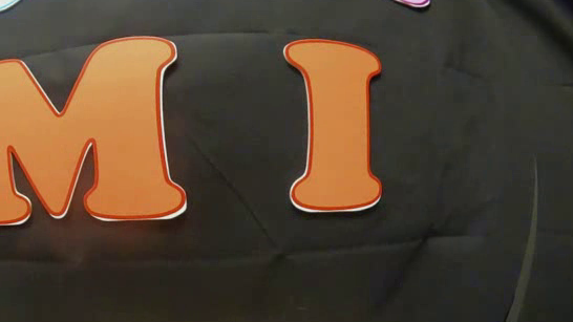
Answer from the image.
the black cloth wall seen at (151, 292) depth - 17.7 inches
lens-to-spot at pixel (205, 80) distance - 17.5 inches
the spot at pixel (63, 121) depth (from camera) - 15.4 inches
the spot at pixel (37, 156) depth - 15.0 inches
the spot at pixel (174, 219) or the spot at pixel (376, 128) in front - the spot at pixel (174, 219)
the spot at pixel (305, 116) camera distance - 19.2 inches
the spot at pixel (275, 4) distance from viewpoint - 19.5 inches
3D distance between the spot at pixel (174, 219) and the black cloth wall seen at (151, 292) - 5.7 inches
